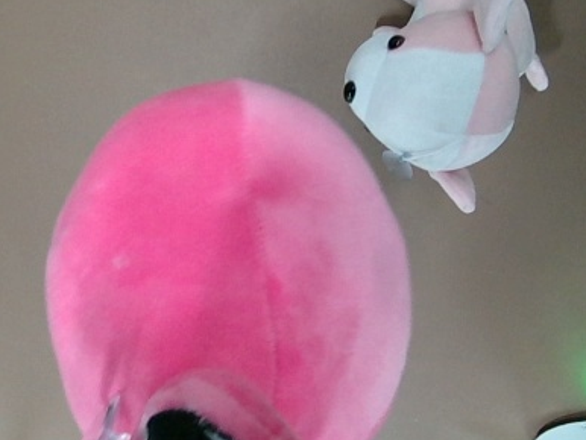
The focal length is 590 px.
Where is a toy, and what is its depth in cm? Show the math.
Pixel: (431, 85)
Edges: (377, 29), (515, 108)
Apparent size = √((515 − 377)² + (108 − 29)²) = 159 px
Physical size ≈ 10.6 cm
Distance from the camera = focal length × physical size ÷ apparent size = 590 × 10.6 ÷ 159 = 39.3 cm
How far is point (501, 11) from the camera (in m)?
0.347
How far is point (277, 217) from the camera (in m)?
0.209
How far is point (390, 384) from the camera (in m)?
0.224
